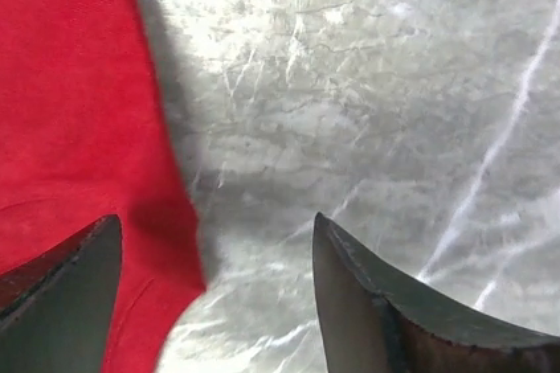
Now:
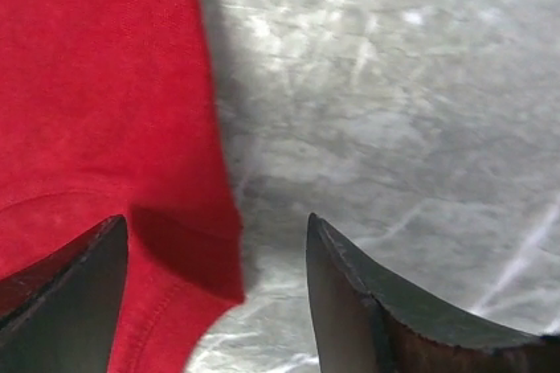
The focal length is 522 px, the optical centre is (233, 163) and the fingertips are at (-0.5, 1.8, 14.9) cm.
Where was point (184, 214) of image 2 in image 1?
[144, 212]
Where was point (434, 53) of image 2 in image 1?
[356, 47]
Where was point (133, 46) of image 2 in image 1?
[83, 59]
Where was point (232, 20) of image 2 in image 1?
[172, 29]
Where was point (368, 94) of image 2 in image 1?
[301, 88]
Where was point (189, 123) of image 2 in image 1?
[141, 127]
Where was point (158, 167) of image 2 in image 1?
[115, 170]
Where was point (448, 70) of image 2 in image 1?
[369, 61]
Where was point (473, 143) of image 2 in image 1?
[399, 125]
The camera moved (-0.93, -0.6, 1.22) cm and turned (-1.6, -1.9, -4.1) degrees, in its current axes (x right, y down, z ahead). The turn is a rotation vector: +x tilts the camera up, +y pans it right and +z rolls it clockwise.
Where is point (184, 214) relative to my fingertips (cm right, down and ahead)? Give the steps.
In image 1: (144, 212)
Lens distortion: small
Without the rotation = (144, 212) rotated by (1.6, 1.9, 4.1) degrees = (159, 191)
Shift in x = 159 - 184 = -25 px
Pixels from centre = 159 - 233 = -74 px
Depth = (focal length · move right - pixels from centre · move ahead) / shift = (522 · (-0.93) - (-74) · 1.22) / (-25) = (-485.46 - (-90.28)) / (-25) = -395.18 / (-25) = 15.8 cm
Right of the camera = (x - centre x) · depth / focal length = (184 - 233) · 15.8 / 522 = -1.5 cm
Down from the camera = (y - centre y) · depth / focal length = (214 - 163) · 15.8 / 522 = 1.5 cm
From the fingertips = (right, down, depth) - fingertips = (-1.5, 1.5, 15.8) - (-0.5, 1.8, 14.9) = (-1.0, -0.3, 0.9) cm
Between the fingers? maybe
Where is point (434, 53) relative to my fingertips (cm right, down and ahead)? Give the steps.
In image 1: (356, 47)
Lens distortion: small
Without the rotation = (356, 47) rotated by (1.6, 1.9, 4.1) degrees = (384, 40)
Shift in x = 384 - 434 = -50 px
Pixels from centre = 384 - 233 = 151 px
Depth = (focal length · move right - pixels from centre · move ahead) / shift = (522 · (-0.93) - 151 · 1.22) / (-50) = (-485.46 - 184.22) / (-50) = -669.68 / (-50) = 13.4 cm
Right of the camera = (x - centre x) · depth / focal length = (434 - 233) · 13.4 / 522 = 5.2 cm
Down from the camera = (y - centre y) · depth / focal length = (53 - 163) · 13.4 / 522 = -2.8 cm
From the fingertips = (right, down, depth) - fingertips = (5.2, -2.8, 13.4) - (-0.5, 1.8, 14.9) = (5.7, -4.6, -1.5) cm
Between the fingers? no
